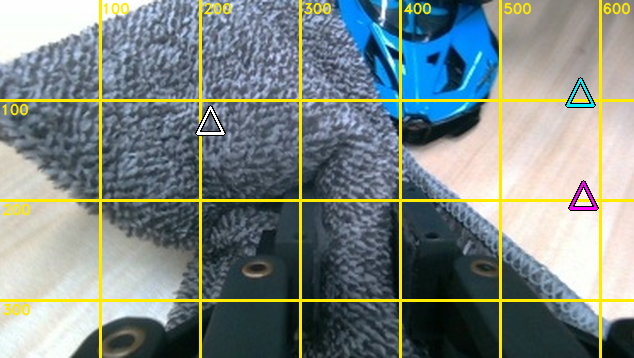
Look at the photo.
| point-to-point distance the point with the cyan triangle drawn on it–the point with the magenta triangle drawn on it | 5.5 cm |
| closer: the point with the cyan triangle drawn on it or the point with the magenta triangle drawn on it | the point with the magenta triangle drawn on it |
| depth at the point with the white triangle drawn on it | 8.2 cm |
